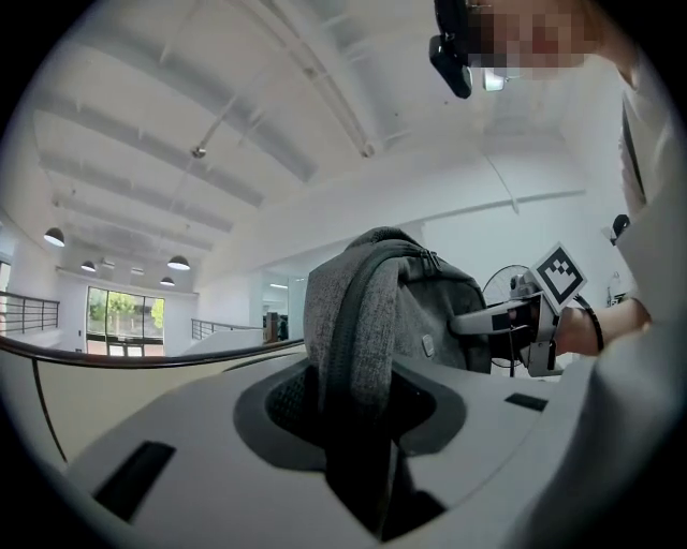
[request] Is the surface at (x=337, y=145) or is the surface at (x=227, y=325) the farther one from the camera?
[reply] the surface at (x=227, y=325)
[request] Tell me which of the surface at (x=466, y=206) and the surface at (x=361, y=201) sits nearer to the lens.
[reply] the surface at (x=466, y=206)
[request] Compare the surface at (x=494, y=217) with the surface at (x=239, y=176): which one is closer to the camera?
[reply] the surface at (x=494, y=217)
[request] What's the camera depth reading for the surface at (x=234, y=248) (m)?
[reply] 3.72 m
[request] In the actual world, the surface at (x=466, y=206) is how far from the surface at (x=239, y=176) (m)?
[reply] 3.59 m
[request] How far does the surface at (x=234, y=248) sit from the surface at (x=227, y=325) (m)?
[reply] 1.97 m
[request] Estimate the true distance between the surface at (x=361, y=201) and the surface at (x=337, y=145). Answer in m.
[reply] 1.01 m
